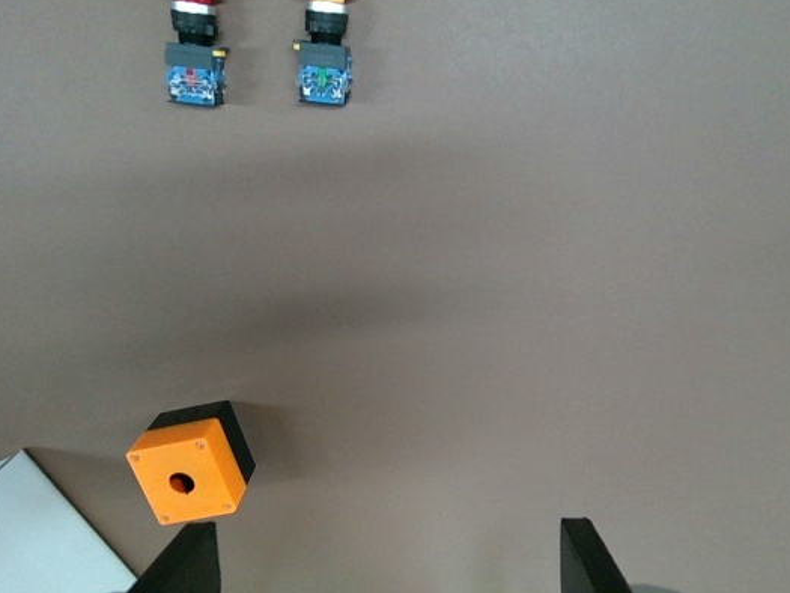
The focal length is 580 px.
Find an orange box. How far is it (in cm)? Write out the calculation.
Location: (188, 458)
Edges: (171, 411), (213, 517)
Span in the image = sqrt((213 - 171)**2 + (517 - 411)**2) = 114 px
True span ~ 10.4 cm
Depth = focal length * true span / span in the image = 580 * 10.4 / 114 = 52.9 cm
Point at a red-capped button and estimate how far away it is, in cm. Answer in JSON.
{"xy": [191, 45], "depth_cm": 39.9}
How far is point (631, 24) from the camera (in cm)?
41.7
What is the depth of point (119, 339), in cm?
51.2
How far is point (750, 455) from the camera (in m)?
0.554
